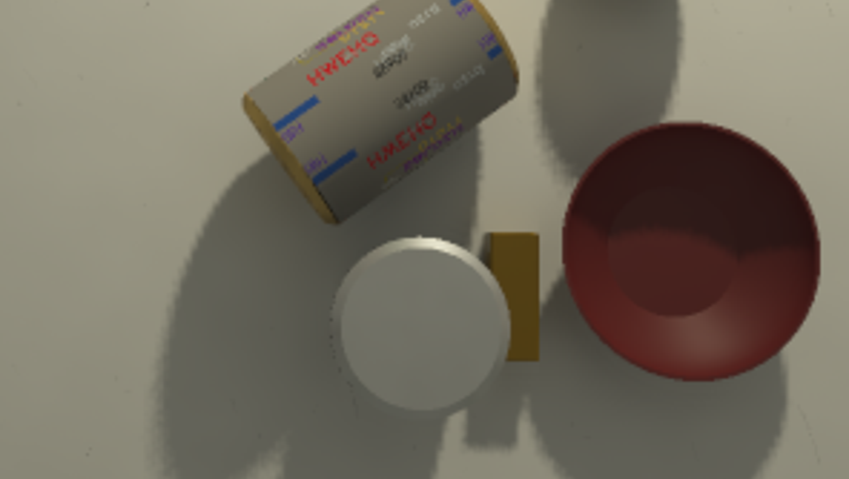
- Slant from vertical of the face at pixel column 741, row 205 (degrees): 56
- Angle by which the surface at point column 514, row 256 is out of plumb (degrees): 90
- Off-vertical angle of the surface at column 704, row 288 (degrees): 89
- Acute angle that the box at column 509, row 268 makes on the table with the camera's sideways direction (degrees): 89
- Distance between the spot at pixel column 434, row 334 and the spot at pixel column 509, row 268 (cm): 11
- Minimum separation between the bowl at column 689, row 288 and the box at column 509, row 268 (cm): 1
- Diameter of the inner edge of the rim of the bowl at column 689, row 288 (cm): 12
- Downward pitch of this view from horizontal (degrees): 84
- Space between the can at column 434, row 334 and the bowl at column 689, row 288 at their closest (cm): 4
